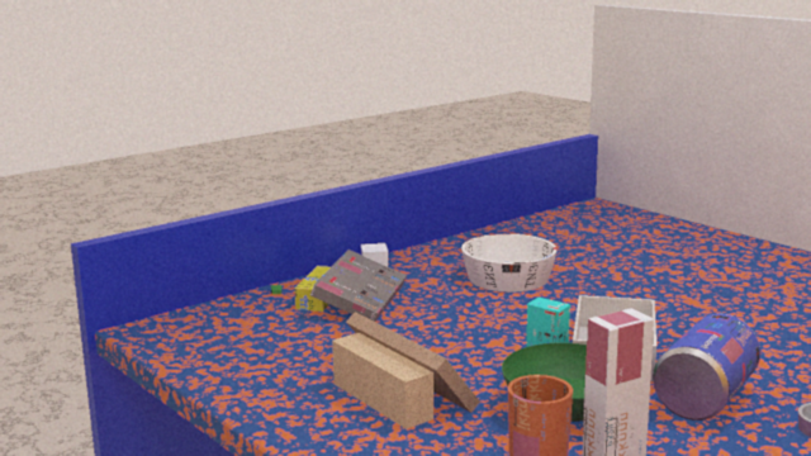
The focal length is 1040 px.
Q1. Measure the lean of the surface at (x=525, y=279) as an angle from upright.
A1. Approximately 15°.

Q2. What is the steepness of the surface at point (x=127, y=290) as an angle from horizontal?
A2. Approximately 90°.

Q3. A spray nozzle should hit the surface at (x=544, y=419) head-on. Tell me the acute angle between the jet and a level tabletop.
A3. Approximately 2°.

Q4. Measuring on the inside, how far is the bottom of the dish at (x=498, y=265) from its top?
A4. Approximately 3.8 centimetres.

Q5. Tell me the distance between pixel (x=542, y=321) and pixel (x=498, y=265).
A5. Approximately 20.7 centimetres.

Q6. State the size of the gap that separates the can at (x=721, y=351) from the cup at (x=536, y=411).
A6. Approximately 14.7 centimetres.

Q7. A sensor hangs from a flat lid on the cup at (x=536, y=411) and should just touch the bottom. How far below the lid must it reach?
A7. Approximately 7.9 centimetres.

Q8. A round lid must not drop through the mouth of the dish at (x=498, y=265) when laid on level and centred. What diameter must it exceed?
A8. Approximately 11.8 centimetres.

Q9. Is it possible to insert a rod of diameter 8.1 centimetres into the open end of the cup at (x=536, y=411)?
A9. No.

